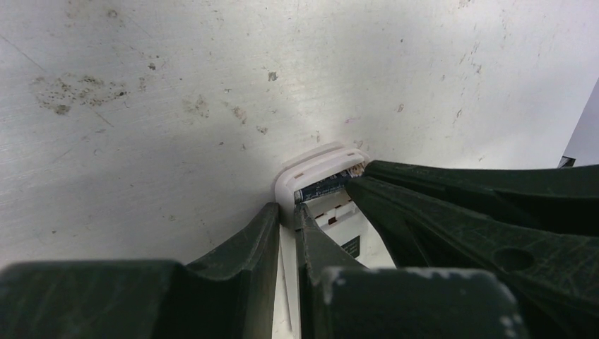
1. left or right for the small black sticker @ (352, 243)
Right
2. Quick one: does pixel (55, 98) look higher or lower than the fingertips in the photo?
Higher
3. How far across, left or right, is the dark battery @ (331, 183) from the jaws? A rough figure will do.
2 centimeters right
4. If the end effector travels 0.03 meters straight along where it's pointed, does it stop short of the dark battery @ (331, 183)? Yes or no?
No
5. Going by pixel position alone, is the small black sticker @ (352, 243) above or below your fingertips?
Below
